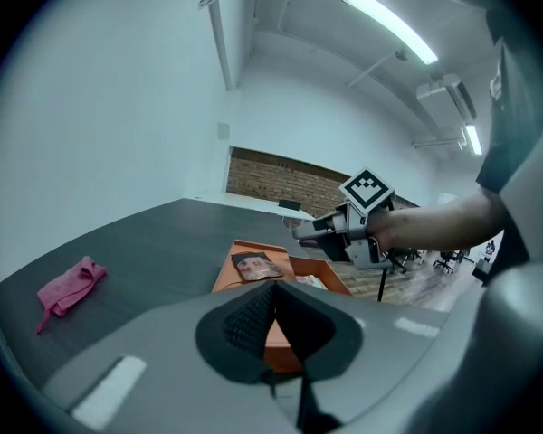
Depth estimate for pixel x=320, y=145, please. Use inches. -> The camera sees pixel x=320, y=145 at a depth of 68.7 in.
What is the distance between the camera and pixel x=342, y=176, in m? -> Looking through the camera, pixel x=342, y=176 is about 2.058 m away.
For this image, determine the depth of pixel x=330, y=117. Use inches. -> The camera is separated from pixel x=330, y=117 by 65.0 in.
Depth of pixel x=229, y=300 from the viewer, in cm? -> Seen from the camera, pixel x=229, y=300 lies at a depth of 7.0 cm.
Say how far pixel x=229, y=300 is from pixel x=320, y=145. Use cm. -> Measured point to point, pixel x=229, y=300 and pixel x=320, y=145 are 211.4 cm apart.
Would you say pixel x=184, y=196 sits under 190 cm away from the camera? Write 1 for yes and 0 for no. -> 1
